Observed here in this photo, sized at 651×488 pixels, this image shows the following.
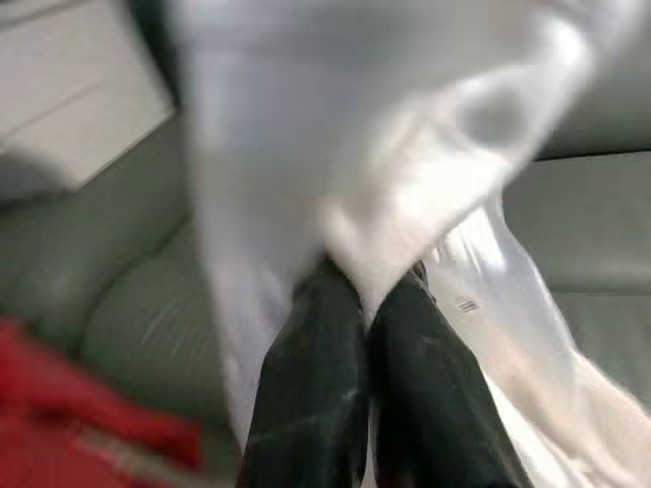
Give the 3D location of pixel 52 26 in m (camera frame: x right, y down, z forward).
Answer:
(-0.520, -0.408, 0.764)

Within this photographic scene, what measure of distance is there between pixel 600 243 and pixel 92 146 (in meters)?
0.867

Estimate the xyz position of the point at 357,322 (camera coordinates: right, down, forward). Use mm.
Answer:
(4, 12, 64)

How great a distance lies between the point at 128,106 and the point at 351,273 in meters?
0.930

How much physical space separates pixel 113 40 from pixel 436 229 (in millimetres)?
981

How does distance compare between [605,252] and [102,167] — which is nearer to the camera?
[605,252]

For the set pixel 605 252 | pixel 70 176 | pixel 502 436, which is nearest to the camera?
pixel 502 436

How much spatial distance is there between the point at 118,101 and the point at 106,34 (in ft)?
0.442

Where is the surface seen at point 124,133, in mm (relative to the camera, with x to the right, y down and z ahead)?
(-421, -228, 838)

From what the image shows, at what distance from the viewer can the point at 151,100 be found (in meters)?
0.884

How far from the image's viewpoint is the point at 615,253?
18.95 inches

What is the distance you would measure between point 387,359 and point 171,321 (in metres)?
0.571

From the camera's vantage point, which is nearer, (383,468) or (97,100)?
(383,468)

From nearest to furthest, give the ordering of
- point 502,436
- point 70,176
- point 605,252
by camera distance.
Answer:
point 502,436, point 605,252, point 70,176

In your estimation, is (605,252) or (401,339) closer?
(401,339)

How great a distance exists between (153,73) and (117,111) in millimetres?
126

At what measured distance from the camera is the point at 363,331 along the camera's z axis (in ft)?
0.214

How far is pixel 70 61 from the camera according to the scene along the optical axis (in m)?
0.779

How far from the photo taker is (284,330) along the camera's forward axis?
0.214ft

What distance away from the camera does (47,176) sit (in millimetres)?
784

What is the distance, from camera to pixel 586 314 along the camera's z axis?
42.6cm

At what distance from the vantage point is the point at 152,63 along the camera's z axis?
888 mm

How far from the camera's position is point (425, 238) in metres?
0.070
